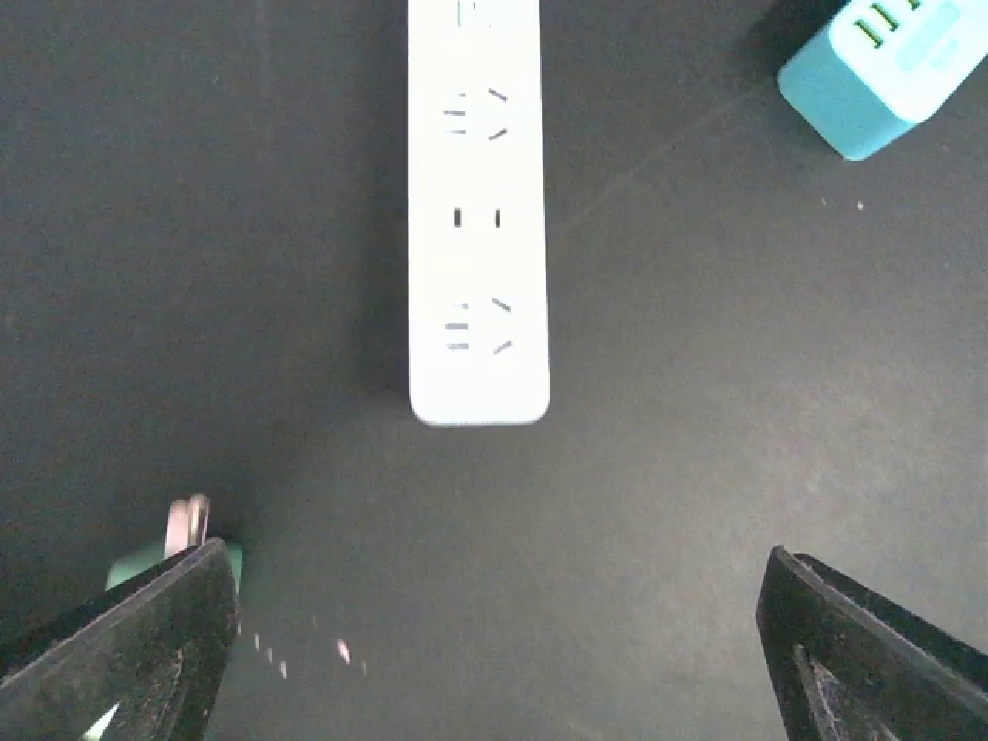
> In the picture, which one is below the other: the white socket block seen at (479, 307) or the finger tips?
The finger tips appear below the white socket block seen at (479, 307) in the picture.
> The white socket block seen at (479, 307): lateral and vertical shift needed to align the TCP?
7mm left and 7mm up in the end effector's frame.
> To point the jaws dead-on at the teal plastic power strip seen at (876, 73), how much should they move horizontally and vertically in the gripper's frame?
The alignment correction needed for the teal plastic power strip seen at (876, 73) in the gripper's frame is 131mm right and 76mm up.
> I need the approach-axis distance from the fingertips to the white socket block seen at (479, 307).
Around 111mm forward.
